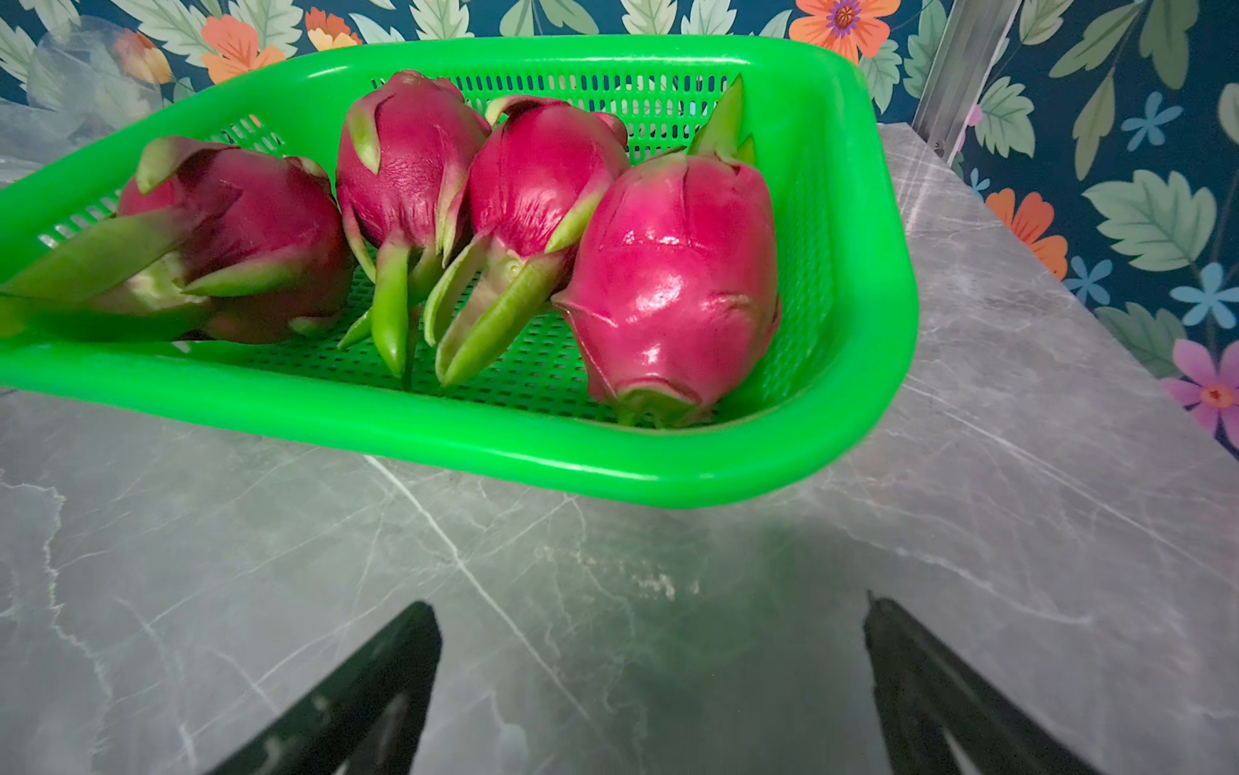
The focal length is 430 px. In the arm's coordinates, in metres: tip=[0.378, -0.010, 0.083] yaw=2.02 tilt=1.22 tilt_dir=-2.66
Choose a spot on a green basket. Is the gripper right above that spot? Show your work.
Green basket: at (604, 473)
Spot straight below the gripper: (654, 694)
Gap right in the image ≈ -0.006 m
Gap up in the image ≈ 0.023 m
Image right, in the arm's axes = (cos(yaw), sin(yaw)) = (cos(2.02), sin(2.02)) = (-0.434, 0.901)
Image up, in the arm's axes = (-sin(yaw), cos(yaw)) = (-0.901, -0.434)
Move = gap right * image right + gap up * image up = -0.006 * (-0.434, 0.901) + 0.023 * (-0.901, -0.434) = (-0.018, -0.015) m
New position = tip + move = (0.378, -0.010) + (-0.018, -0.015) = (0.360, -0.025) m
Distance to move = sqrt((-0.018)^2 + (-0.015)^2) = 0.023 m
Lined up (within 0.02 m)? 0.023 >= 0.02, so no
